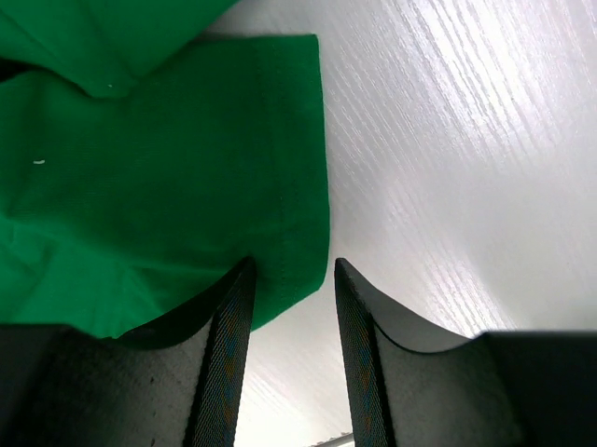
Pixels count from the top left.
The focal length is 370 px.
1. distance camera the point at 221,124
(in inches)
5.2 in
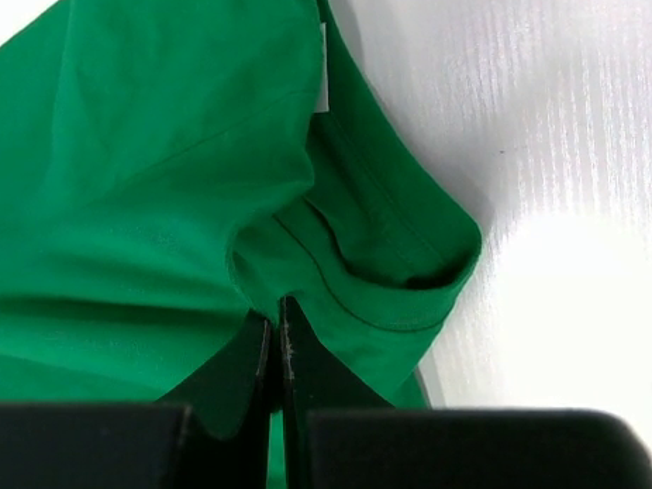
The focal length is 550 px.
2. distance camera the point at 30,467
(in inches)
1.2 in
